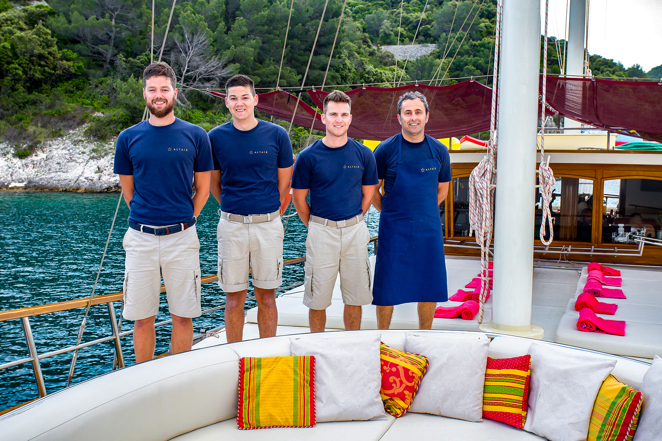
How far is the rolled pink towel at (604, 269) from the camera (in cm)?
548.4
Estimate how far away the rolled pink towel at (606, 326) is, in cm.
339.3
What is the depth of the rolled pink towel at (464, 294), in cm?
438.7
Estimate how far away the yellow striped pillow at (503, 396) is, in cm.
227.7
